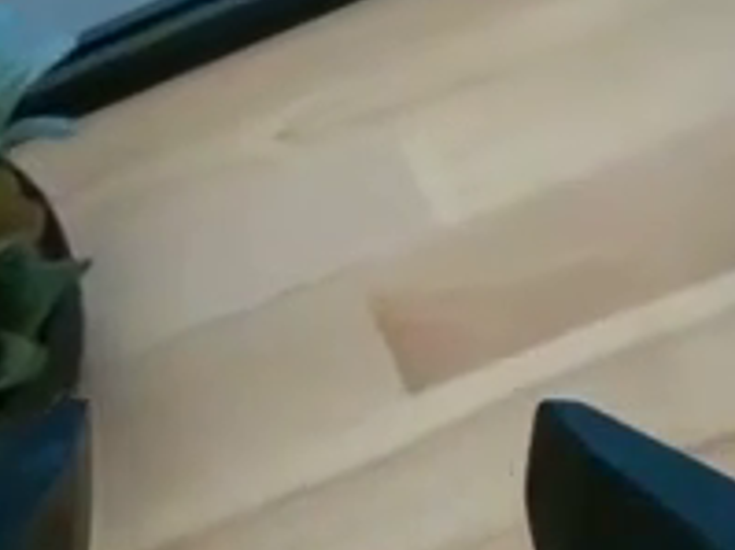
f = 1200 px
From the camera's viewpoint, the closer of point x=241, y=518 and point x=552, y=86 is point x=241, y=518.
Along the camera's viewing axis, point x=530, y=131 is 0.383 m out.
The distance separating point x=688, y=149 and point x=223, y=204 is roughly 0.143 m.
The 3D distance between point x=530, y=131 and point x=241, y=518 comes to 0.150 m.
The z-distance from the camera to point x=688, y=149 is 0.371 m.
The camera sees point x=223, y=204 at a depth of 0.389 m.
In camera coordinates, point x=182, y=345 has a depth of 0.365 m.
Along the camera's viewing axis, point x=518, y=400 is 0.339 m out.
